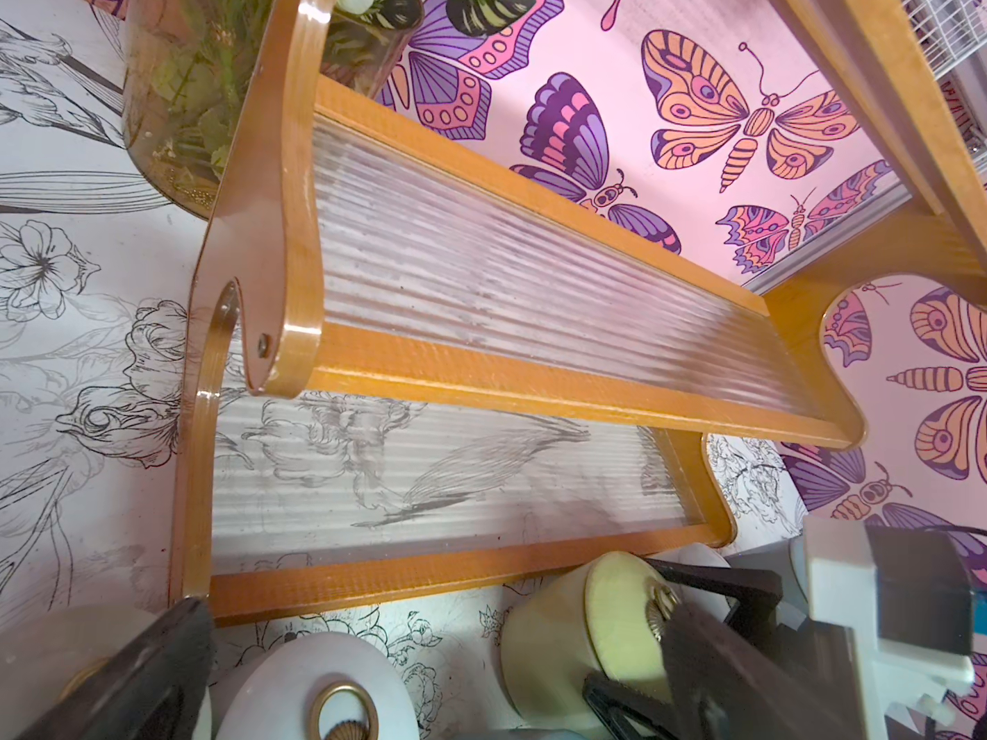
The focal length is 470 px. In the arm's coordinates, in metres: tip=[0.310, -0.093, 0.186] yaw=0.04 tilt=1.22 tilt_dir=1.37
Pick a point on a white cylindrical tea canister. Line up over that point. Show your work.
White cylindrical tea canister: at (316, 704)
Where the gripper would land: (291, 682)
Offset right in the image: about 0.008 m
Offset up in the image: about -0.006 m
Image right, in the arm's axes = (cos(yaw), sin(yaw)) = (cos(0.04), sin(0.04)) = (0.999, 0.040)
Image up, in the arm's axes = (-sin(yaw), cos(yaw)) = (-0.040, 0.999)
Move = offset right * image right + offset up * image up = 0.008 * (0.999, 0.040) + (-0.006) * (-0.040, 0.999) = (0.008, -0.006) m
New position = tip + move = (0.310, -0.093) + (0.008, -0.006) = (0.318, -0.099) m
Distance to move = sqrt(0.008^2 + (-0.006)^2) = 0.010 m
Lined up before moving (within 0.02 m)? 0.010 < 0.02, so yes
